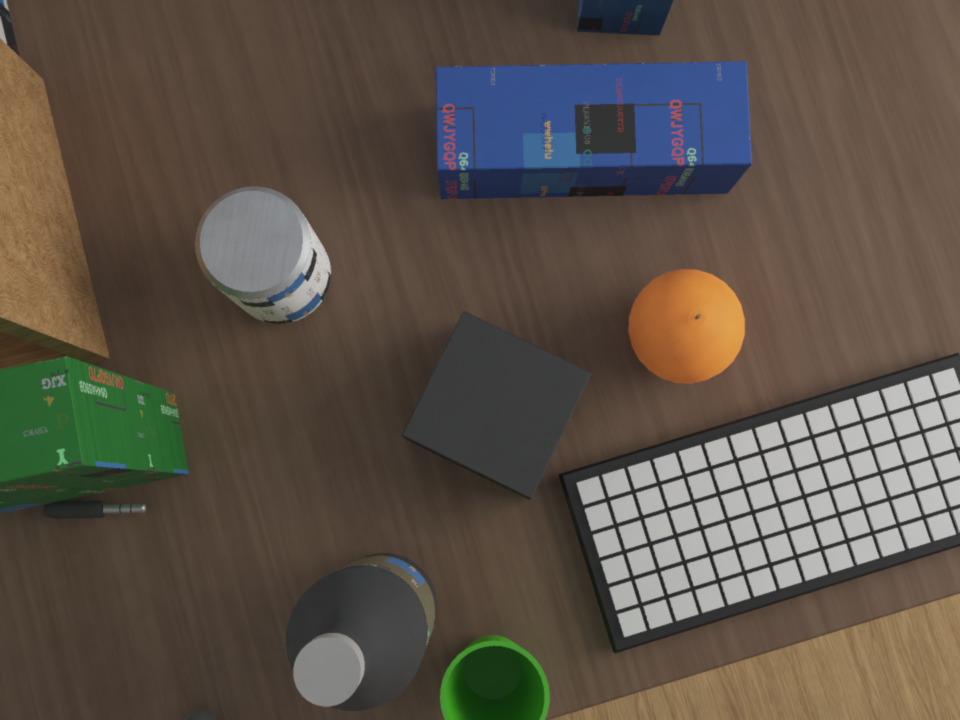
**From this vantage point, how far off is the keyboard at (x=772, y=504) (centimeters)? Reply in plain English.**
It's 79.4 centimeters away.

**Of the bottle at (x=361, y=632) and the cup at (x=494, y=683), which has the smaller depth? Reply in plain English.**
That's the bottle.

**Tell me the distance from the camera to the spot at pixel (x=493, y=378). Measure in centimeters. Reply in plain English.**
Estimated at 75.4 centimeters.

